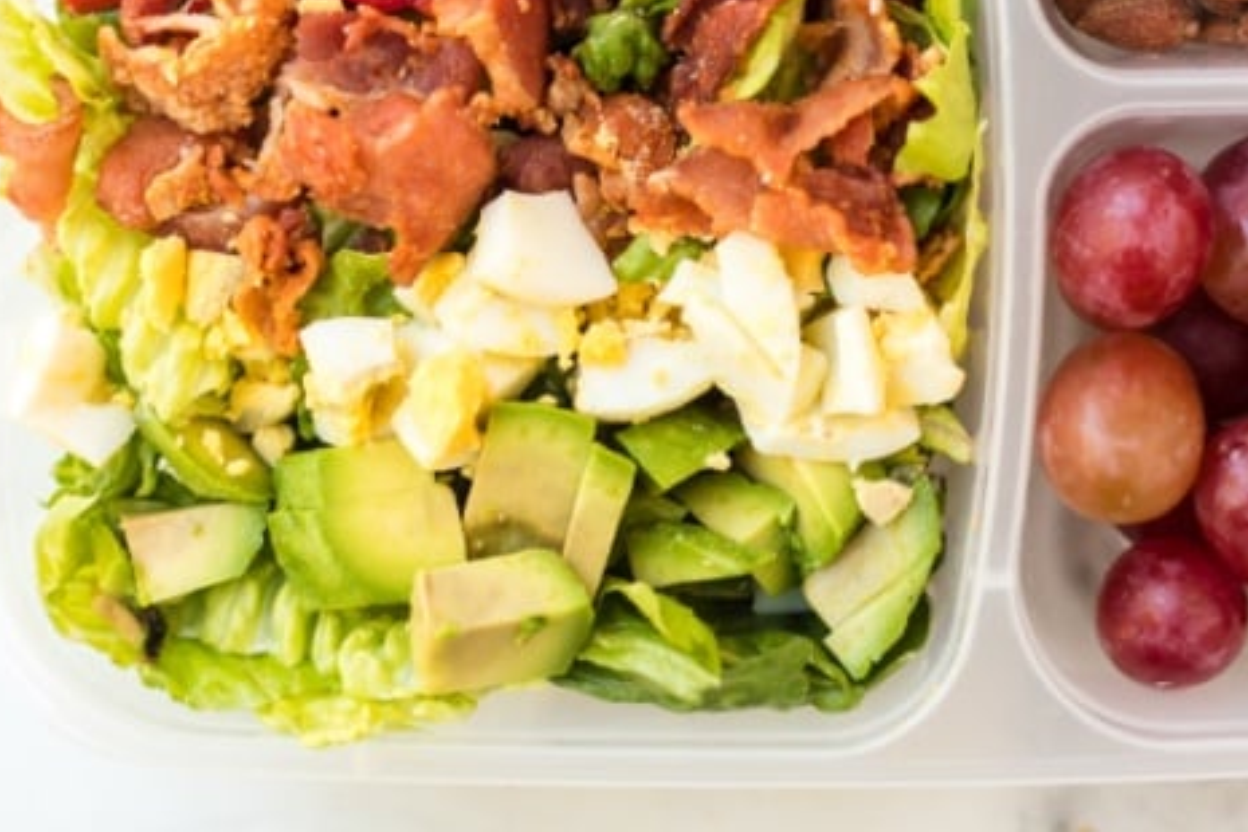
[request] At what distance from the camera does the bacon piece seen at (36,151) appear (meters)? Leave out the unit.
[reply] 0.423
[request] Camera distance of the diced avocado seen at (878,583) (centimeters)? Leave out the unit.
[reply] 42.3
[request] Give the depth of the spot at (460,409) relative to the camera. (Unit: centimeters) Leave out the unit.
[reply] 41.4
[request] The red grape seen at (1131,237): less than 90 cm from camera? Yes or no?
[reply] yes
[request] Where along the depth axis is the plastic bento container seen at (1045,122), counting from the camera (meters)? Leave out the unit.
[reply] 0.437
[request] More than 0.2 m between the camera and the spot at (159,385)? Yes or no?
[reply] yes
